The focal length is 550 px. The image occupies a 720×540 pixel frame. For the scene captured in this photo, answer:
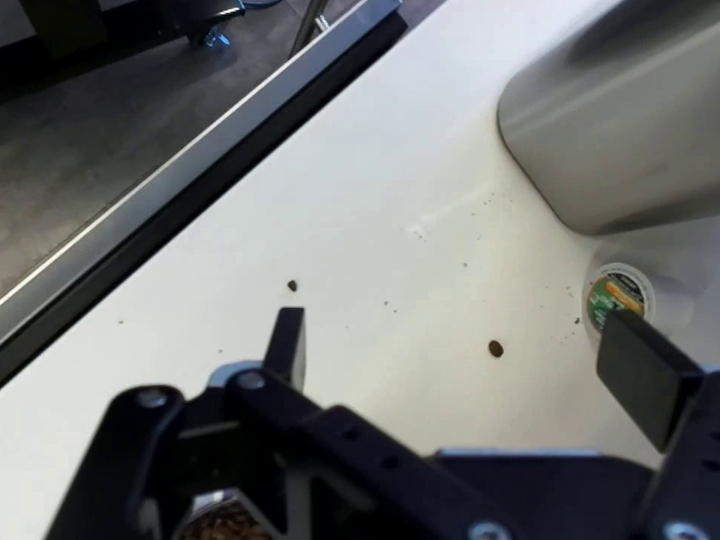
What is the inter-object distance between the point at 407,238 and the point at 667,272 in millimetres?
192

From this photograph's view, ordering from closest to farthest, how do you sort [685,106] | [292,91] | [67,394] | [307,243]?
[685,106], [67,394], [307,243], [292,91]

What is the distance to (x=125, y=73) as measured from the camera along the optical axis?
1105 mm

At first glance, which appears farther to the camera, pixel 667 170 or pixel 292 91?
pixel 292 91

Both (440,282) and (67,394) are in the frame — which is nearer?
(67,394)

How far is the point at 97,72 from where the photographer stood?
109.0 cm

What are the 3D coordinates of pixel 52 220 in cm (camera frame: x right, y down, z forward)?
(-59.0, -9.6, 104.3)

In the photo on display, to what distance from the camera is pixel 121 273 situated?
32.5 cm

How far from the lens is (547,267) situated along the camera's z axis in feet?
1.150

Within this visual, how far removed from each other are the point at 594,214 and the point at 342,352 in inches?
6.65

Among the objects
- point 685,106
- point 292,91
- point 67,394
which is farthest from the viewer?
point 292,91

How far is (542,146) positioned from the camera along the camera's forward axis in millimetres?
321

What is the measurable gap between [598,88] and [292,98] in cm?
19.3

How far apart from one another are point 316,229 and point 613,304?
184mm

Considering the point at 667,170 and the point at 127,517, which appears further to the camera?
the point at 667,170

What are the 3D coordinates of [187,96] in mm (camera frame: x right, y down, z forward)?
(-359, -361, 1138)

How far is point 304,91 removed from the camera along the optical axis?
0.372m

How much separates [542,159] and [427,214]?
0.075 meters

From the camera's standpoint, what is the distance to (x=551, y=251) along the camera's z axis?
13.86 inches

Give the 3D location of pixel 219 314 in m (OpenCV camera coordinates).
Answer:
(-0.074, 0.023, 0.287)

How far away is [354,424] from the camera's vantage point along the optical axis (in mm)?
94

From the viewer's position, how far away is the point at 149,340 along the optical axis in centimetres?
27.5

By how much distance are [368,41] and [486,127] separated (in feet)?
0.365
